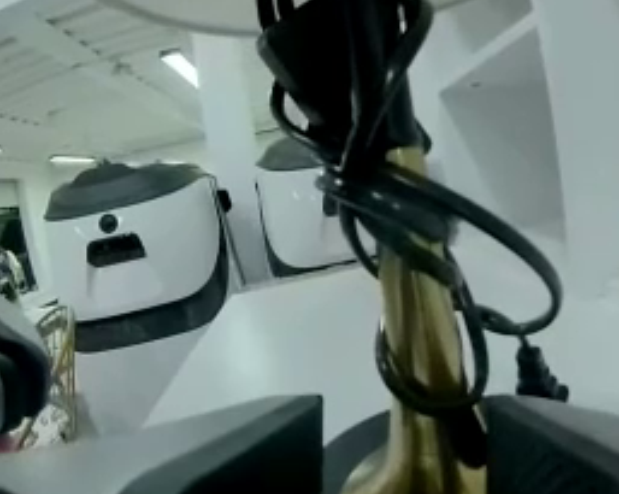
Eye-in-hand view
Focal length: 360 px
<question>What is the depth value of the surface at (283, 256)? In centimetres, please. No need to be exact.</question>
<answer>113cm</answer>
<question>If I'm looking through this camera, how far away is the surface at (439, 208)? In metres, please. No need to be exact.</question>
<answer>0.08m</answer>
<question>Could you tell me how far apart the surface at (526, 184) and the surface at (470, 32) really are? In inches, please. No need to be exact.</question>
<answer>10in</answer>
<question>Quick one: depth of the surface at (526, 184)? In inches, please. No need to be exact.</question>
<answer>20in</answer>
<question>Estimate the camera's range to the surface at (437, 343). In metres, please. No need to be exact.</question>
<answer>0.10m</answer>
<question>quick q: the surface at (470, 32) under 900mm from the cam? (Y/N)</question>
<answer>Y</answer>
